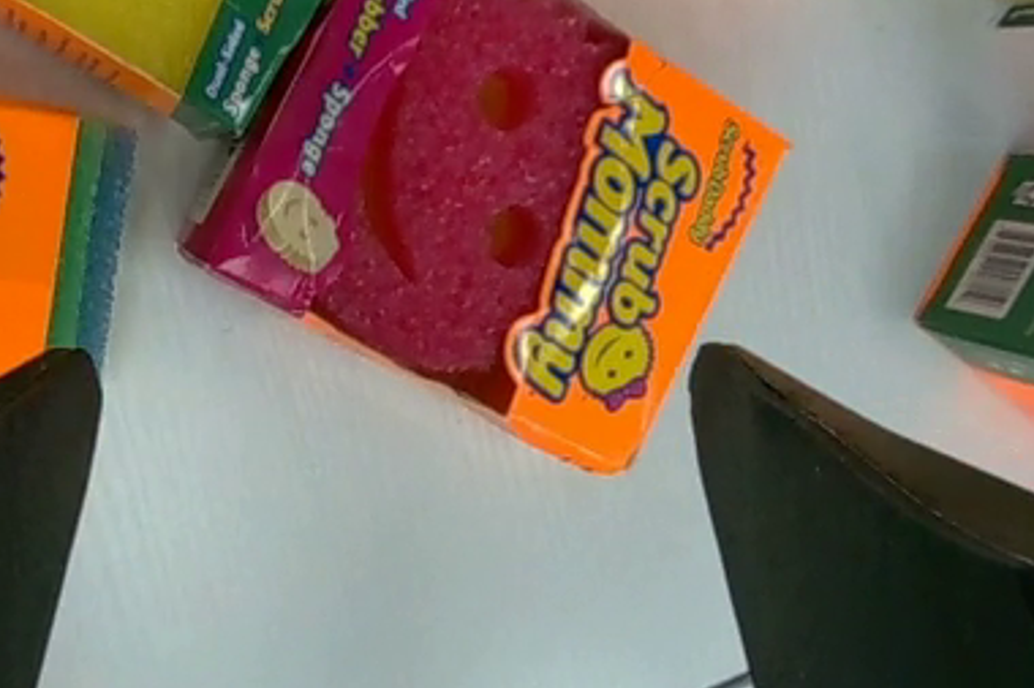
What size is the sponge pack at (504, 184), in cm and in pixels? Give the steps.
True size ≈ 10.2 cm
Edges: (400, 365), (600, 19)
Apparent size = √((600 - 400)² + (365 - 19)²) = 400 px
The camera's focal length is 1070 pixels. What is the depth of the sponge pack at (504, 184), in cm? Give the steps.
Distance = focal length × true size / apparent size = 1070 × 10.2 / 400 = 27.3 cm
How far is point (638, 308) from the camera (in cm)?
28.2
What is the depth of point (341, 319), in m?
0.260
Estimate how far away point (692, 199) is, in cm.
28.2
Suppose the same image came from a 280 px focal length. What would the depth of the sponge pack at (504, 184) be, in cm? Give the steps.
Distance = focal length × true size / apparent size = 280 × 10.2 / 400 = 7.1 cm
